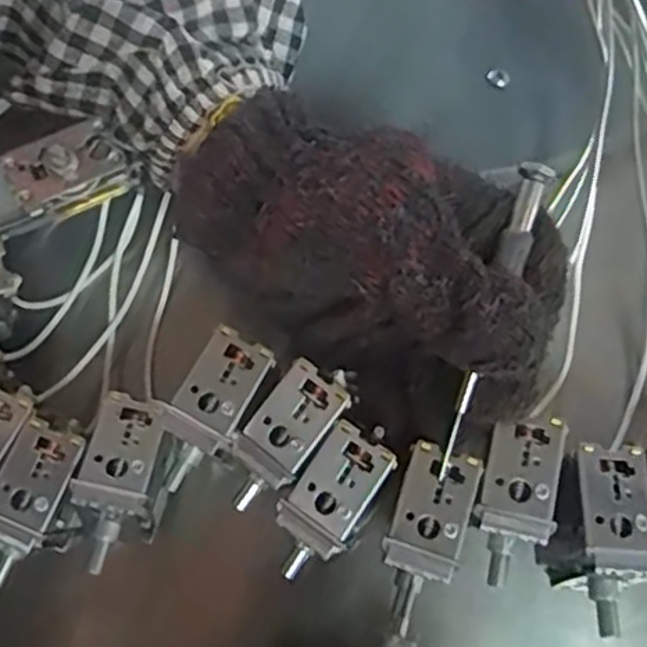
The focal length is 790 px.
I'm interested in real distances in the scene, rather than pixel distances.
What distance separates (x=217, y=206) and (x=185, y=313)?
0.157 m

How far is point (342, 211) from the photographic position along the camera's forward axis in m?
0.227

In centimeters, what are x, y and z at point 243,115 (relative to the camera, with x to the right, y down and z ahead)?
(-2.5, -6.5, 24.3)

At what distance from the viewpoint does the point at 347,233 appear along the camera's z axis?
22.6 cm

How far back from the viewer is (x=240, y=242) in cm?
24.8

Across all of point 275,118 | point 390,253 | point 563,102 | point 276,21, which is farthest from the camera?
point 563,102

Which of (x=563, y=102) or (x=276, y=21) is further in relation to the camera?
(x=563, y=102)

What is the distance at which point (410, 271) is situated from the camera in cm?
22.4

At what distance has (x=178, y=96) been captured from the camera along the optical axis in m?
0.247

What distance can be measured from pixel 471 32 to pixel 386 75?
0.042 m

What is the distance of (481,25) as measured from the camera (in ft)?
1.126

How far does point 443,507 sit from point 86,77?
0.596 ft

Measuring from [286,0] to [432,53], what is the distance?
0.088 metres

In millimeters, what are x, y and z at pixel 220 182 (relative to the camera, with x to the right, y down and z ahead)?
(-32, -44, 243)

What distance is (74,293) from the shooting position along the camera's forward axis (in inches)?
12.83

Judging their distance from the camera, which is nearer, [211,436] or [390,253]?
[390,253]

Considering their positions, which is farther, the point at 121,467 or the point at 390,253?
the point at 121,467

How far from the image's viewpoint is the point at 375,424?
263 mm

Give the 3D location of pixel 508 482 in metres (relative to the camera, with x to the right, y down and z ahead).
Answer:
(0.057, 0.049, 0.245)

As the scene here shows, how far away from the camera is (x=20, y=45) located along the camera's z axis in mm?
284

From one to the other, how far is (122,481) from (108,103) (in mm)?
124

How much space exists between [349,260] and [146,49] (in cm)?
9.2

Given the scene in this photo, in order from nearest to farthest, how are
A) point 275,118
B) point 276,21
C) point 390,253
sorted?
point 390,253, point 275,118, point 276,21
